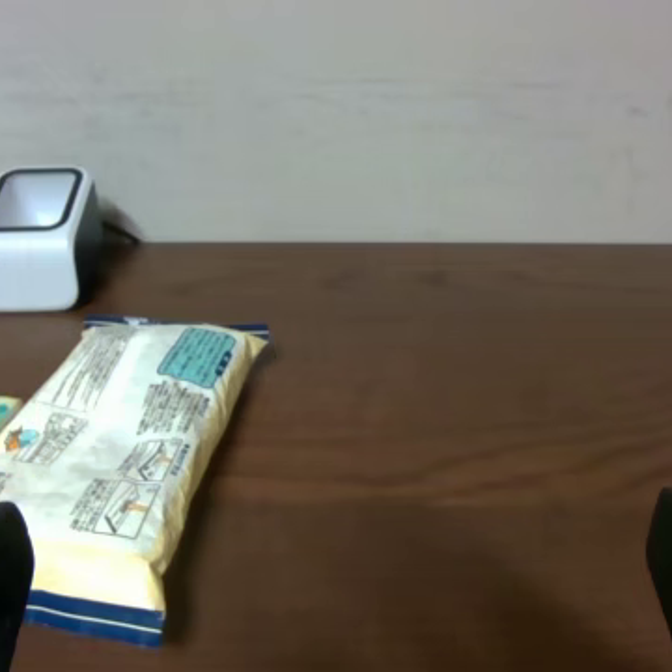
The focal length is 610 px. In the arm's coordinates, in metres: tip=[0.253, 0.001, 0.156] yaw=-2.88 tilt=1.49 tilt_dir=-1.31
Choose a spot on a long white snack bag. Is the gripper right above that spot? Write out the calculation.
Long white snack bag: pixel (96, 460)
Spot straight below the gripper: below the image
Gap right in the image: about -0.114 m
Gap up in the image: about 0.158 m
Image right, in the arm's axes = (cos(yaw), sin(yaw)) = (cos(-2.88), sin(-2.88)) = (-0.966, -0.259)
Image up, in the arm's axes = (-sin(yaw), cos(yaw)) = (0.259, -0.966)
Move = gap right * image right + gap up * image up = -0.114 * (-0.966, -0.259) + 0.158 * (0.259, -0.966) = (0.151, -0.123) m
Target = tip + move = (0.253, 0.001) + (0.151, -0.123) = (0.404, -0.122) m
Length of the move = sqrt(0.151^2 + (-0.123)^2) = 0.195 m
Lined up (within 0.02 m)? 0.195 >= 0.02, so no
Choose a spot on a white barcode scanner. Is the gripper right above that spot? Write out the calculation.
White barcode scanner: pixel (32, 239)
Spot straight below the gripper: below the image
Gap right in the image: about -0.232 m
Gap up in the image: about 0.375 m
Image right, in the arm's axes = (cos(yaw), sin(yaw)) = (cos(-2.88), sin(-2.88)) = (-0.966, -0.259)
Image up, in the arm's axes = (-sin(yaw), cos(yaw)) = (0.259, -0.966)
Move = gap right * image right + gap up * image up = -0.232 * (-0.966, -0.259) + 0.375 * (0.259, -0.966) = (0.321, -0.302) m
Target = tip + move = (0.253, 0.001) + (0.321, -0.302) = (0.574, -0.301) m
Length of the move = sqrt(0.321^2 + (-0.302)^2) = 0.441 m
Lined up (within 0.02 m)? 0.441 >= 0.02, so no
